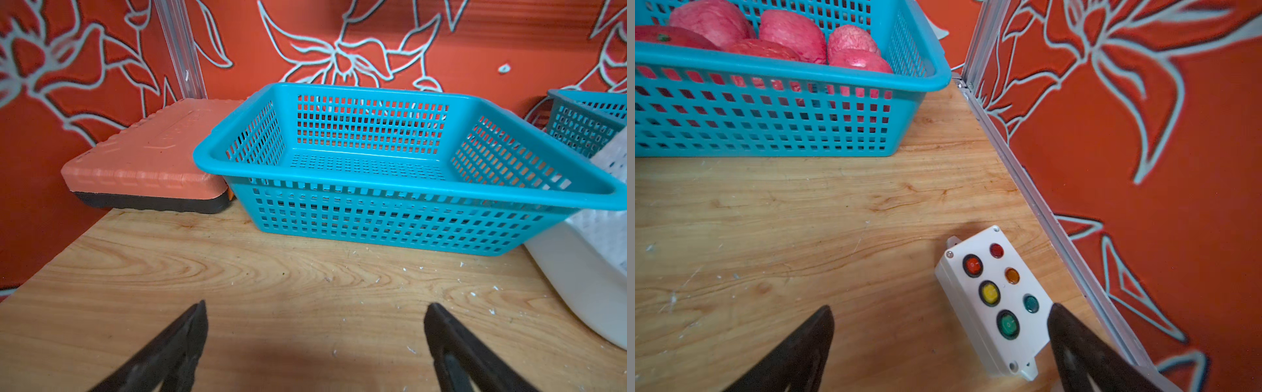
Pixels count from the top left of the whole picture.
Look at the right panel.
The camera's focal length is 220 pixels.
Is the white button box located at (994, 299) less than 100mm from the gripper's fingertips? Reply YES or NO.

YES

